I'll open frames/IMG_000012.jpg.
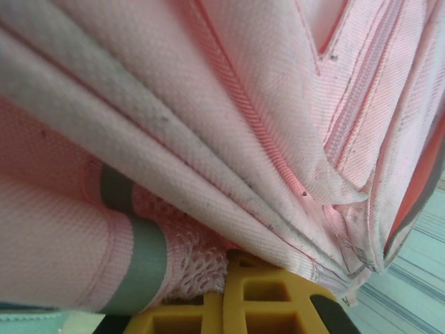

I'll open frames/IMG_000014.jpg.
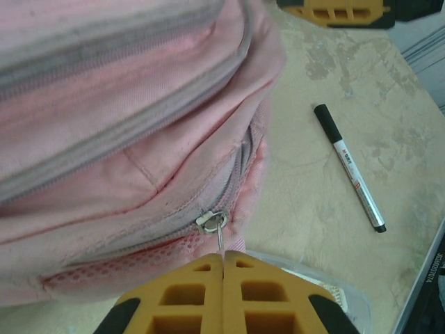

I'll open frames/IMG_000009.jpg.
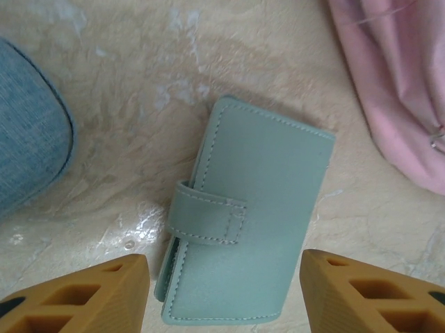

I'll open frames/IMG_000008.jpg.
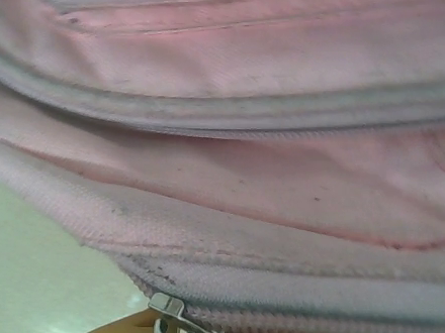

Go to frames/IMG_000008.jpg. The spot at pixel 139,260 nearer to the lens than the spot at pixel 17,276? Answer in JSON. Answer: {"value": true}
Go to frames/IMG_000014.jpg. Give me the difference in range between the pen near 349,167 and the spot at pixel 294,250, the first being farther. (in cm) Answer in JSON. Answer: {"value_cm": 5}
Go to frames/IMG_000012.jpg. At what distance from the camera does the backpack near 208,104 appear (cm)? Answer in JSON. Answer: {"value_cm": 9}
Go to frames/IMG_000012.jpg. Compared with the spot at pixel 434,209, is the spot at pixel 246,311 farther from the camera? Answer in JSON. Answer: {"value": false}
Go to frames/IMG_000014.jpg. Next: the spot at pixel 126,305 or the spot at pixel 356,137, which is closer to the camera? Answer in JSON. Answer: {"value": "spot at pixel 126,305"}
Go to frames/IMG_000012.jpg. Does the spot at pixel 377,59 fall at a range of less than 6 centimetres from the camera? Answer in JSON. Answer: {"value": false}
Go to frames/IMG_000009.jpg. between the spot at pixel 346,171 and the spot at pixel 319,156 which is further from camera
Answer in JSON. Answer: {"value": "spot at pixel 346,171"}
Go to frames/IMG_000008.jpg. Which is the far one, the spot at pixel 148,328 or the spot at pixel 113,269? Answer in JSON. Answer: {"value": "spot at pixel 113,269"}
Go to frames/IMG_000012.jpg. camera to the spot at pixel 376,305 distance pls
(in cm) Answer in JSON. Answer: {"value_cm": 63}
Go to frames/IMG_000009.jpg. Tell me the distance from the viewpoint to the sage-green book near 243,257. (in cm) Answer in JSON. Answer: {"value_cm": 13}
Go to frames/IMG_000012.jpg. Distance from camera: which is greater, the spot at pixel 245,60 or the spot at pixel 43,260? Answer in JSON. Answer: {"value": "spot at pixel 245,60"}
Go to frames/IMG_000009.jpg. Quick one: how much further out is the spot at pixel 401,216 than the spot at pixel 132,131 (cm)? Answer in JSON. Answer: {"value_cm": 8}
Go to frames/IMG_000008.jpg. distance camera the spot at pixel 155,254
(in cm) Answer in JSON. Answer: {"value_cm": 7}
